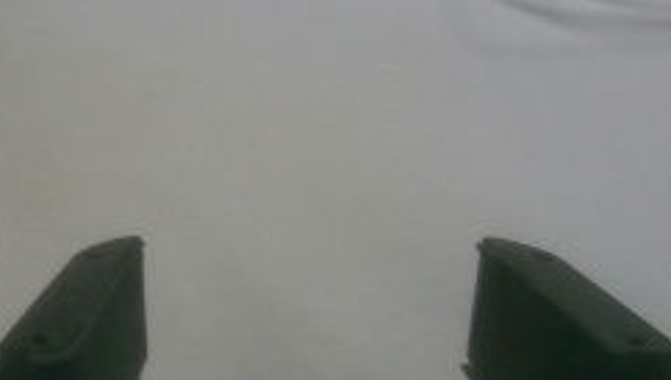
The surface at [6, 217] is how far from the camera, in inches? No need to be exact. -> 8 in.
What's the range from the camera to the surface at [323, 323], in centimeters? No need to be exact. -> 17 cm.
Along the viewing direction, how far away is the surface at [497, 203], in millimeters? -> 207 mm.
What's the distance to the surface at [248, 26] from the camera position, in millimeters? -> 270 mm.
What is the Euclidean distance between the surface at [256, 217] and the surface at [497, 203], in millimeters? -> 80 mm.
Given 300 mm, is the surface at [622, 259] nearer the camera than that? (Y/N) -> Y.
